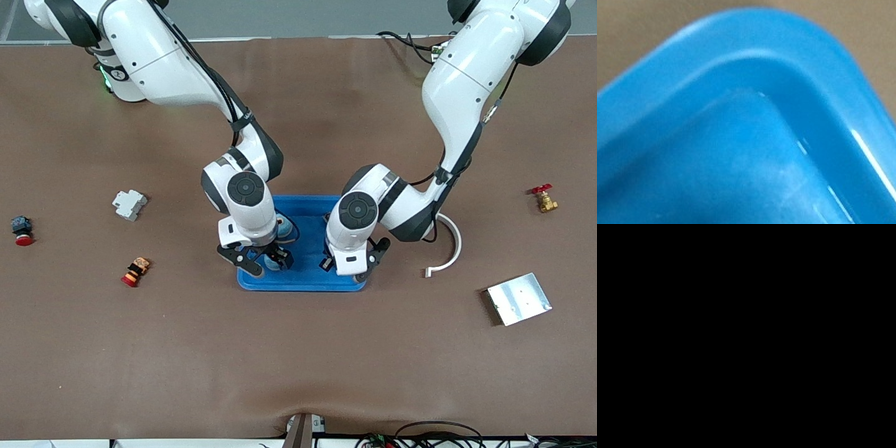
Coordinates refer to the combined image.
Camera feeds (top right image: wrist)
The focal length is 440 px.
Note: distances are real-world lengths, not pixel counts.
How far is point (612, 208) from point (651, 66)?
0.203ft

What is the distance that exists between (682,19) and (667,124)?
1.47 inches

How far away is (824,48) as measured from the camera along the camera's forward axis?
0.128 m

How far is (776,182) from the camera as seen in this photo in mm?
160

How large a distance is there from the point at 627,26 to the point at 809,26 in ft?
0.212

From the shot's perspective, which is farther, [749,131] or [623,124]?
[749,131]

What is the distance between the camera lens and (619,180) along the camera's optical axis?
0.506 feet

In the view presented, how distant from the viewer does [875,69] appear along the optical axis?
0.532ft

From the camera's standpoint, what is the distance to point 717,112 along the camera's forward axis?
156 mm

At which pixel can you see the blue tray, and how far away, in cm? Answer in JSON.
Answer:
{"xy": [757, 30], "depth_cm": 12.5}

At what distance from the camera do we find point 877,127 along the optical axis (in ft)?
0.431

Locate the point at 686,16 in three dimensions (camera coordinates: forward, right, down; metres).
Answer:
(0.155, -0.021, -0.033)

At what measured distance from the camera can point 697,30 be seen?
4.86 inches

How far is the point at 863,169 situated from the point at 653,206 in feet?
0.244

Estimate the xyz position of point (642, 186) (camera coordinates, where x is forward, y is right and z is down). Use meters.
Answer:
(0.155, -0.038, 0.027)

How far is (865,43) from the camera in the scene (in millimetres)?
161

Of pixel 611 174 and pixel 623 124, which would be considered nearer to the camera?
pixel 623 124
